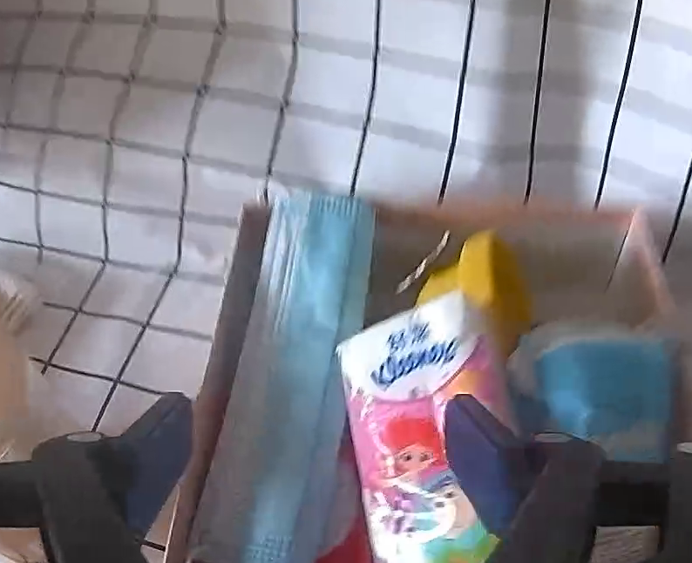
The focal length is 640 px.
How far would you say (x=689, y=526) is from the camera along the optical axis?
6.4 cm

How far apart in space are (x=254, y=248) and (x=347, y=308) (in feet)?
0.190

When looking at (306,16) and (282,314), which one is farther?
(306,16)

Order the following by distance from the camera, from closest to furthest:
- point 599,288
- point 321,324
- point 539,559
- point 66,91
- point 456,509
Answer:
point 539,559 → point 456,509 → point 321,324 → point 599,288 → point 66,91

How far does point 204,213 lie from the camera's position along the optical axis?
36.9cm

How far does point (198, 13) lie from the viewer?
0.353 metres

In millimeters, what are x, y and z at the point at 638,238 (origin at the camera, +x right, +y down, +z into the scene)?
(146, -20, 301)

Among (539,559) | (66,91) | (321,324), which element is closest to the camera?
(539,559)

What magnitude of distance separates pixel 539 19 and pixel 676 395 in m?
0.188

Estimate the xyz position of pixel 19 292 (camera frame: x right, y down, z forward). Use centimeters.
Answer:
(-19.0, 0.8, 34.7)

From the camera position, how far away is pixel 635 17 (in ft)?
0.965

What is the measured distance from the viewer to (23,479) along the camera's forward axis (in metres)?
0.082

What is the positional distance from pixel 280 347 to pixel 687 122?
0.237 metres

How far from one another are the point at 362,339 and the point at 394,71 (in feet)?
0.529

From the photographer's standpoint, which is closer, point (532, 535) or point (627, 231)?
point (532, 535)

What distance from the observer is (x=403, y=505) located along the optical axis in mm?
209

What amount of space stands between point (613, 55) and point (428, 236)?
0.462 feet

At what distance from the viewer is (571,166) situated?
0.341 meters

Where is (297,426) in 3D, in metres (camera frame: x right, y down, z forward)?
(-0.018, 0.056, 0.246)

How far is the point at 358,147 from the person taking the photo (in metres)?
0.352

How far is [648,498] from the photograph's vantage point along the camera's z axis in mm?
75

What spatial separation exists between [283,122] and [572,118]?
15.9 cm

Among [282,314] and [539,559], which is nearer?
[539,559]
